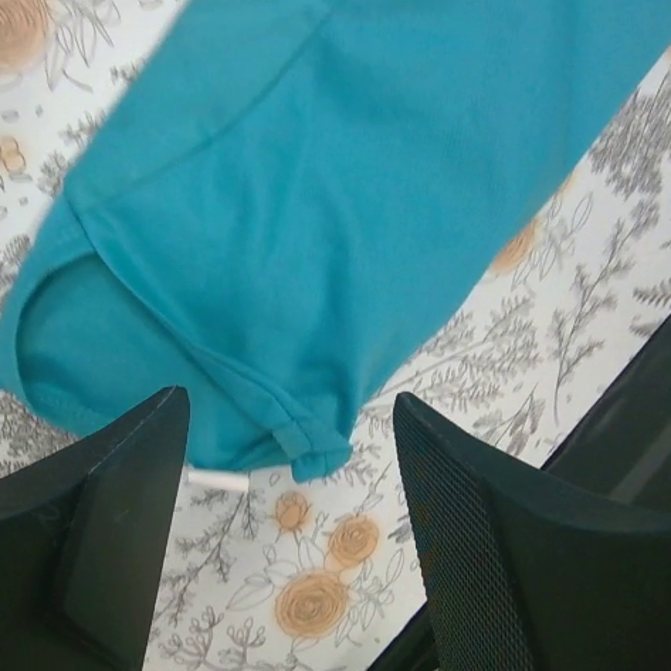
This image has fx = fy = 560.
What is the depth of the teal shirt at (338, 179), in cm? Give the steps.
Real span ≈ 15.8 cm
Edges: (163, 43), (473, 285)
Span in pixels = √((473 - 163)² + (285 - 43)²) = 393 px
Depth = focal length × real span / span in pixels = 560 × 15.8 / 393 = 22.5 cm
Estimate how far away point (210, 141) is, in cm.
21.8
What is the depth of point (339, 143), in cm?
22.5
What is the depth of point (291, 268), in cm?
22.6
